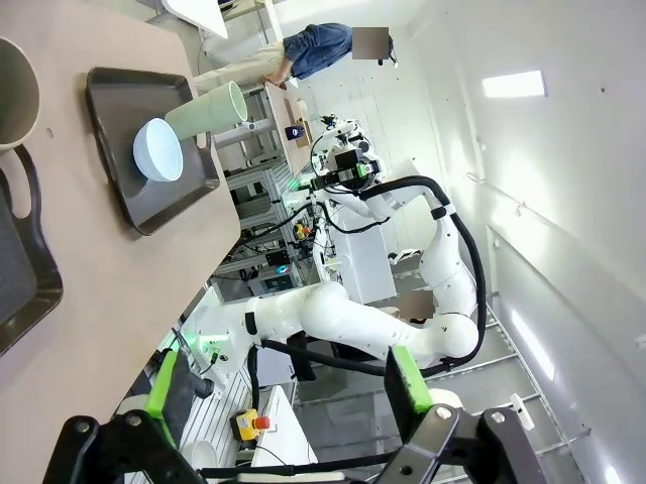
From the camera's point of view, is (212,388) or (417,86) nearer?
(212,388)

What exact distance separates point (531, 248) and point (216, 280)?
8.615ft

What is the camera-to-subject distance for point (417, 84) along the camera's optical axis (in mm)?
4296

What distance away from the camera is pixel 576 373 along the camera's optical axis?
219.3 cm

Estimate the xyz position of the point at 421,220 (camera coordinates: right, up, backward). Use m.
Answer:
(1.353, 0.376, -4.531)

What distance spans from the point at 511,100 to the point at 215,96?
2.783m

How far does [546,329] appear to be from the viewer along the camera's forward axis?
2.656 metres

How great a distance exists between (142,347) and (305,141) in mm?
2389

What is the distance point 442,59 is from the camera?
369.6cm

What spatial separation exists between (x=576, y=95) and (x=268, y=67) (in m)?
2.001

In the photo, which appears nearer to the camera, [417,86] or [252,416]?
[252,416]

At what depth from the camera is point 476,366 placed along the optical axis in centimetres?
324.3

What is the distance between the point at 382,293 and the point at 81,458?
2.493 meters

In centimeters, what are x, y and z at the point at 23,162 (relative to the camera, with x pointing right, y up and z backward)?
(-31.7, 9.5, -30.1)

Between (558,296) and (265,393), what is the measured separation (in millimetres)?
2421

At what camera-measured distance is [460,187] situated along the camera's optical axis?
4.217 metres

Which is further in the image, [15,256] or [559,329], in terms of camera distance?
[559,329]

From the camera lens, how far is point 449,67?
3590 mm

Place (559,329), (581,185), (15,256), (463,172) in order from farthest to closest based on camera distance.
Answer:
(463,172) → (559,329) → (581,185) → (15,256)

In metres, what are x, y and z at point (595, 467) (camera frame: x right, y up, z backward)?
(2.051, -1.597, -1.753)

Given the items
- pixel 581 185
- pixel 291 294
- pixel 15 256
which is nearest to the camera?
pixel 15 256

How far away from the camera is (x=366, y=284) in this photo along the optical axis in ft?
8.288

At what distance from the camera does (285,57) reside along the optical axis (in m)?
2.106
